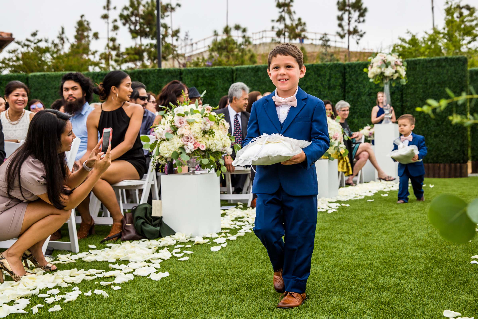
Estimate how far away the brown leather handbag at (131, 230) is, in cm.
416.0
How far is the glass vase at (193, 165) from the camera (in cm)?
428.9
